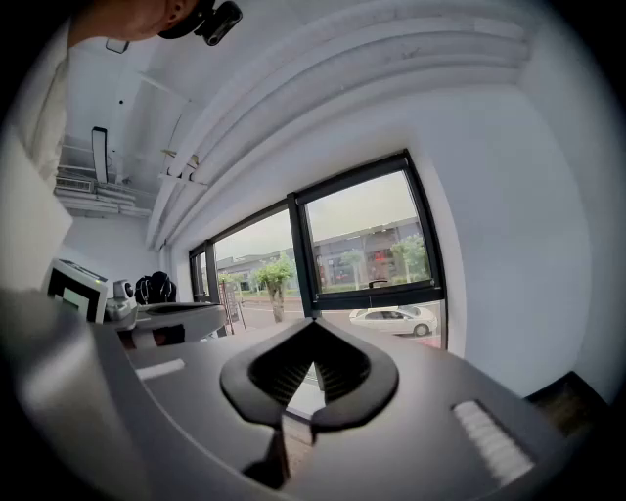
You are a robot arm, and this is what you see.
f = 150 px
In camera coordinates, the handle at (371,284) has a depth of 918 millimeters.
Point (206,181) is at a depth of 1072 millimeters.
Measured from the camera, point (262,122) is 693 millimeters away.
